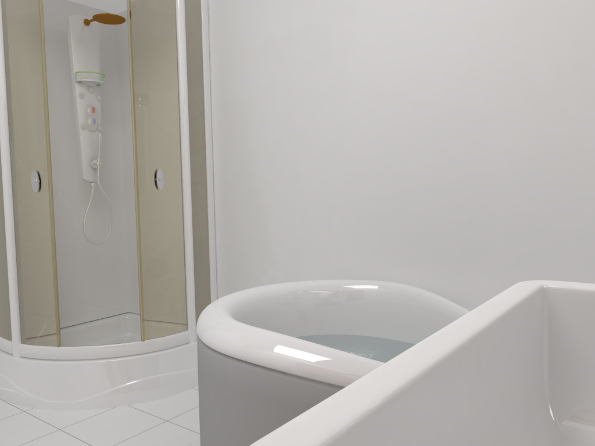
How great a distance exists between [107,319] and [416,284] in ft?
6.87

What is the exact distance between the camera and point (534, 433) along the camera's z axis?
0.64 m

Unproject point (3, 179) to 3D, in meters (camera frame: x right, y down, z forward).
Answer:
(-1.45, -0.22, 2.54)

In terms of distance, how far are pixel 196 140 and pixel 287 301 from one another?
1.13 metres

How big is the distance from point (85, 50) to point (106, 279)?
1.42m

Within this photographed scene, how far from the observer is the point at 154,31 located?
2578mm

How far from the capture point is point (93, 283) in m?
3.30

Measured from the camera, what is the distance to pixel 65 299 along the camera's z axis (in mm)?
3148

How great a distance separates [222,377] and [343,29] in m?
1.65

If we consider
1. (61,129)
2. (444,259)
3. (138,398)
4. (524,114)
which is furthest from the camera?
(61,129)

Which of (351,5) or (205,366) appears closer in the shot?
(205,366)

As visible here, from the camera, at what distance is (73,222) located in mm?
3178

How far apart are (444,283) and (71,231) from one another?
2.26 m

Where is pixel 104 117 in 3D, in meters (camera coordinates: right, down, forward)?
(-1.25, -0.68, 3.33)

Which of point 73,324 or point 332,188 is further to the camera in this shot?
point 73,324

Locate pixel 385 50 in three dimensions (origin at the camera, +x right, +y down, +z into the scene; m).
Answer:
(0.38, -0.75, 2.25)

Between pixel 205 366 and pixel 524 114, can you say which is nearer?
pixel 205 366

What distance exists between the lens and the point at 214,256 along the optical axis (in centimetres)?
296

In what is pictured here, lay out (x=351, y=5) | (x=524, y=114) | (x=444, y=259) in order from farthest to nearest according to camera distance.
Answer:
1. (x=351, y=5)
2. (x=444, y=259)
3. (x=524, y=114)

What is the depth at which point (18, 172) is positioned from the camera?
2.52 metres

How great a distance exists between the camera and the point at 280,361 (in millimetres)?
1390

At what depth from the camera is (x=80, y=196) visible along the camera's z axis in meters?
3.21

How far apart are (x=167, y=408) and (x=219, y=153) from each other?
4.50 feet
